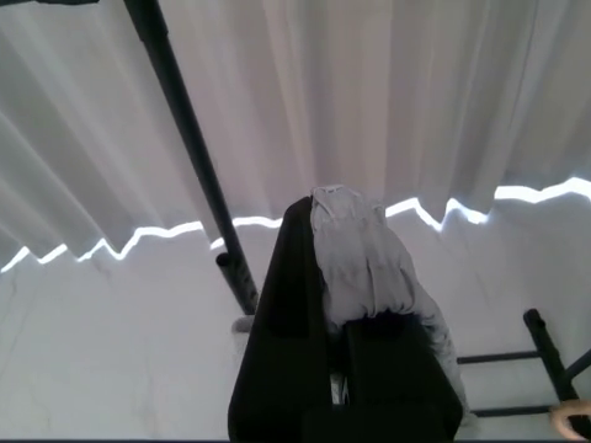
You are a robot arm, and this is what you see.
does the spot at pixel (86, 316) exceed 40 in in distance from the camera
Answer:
Yes
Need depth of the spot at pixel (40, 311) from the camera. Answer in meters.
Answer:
Approximately 1.455 m
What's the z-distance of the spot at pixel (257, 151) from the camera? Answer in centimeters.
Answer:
Approximately 130.7 cm
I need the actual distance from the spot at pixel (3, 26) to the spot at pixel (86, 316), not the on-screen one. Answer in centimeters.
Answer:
Approximately 95.8 cm
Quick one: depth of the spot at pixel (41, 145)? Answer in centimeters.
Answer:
Approximately 121.1 cm
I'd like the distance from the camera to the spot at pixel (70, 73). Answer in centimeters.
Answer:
Approximately 104.9 cm
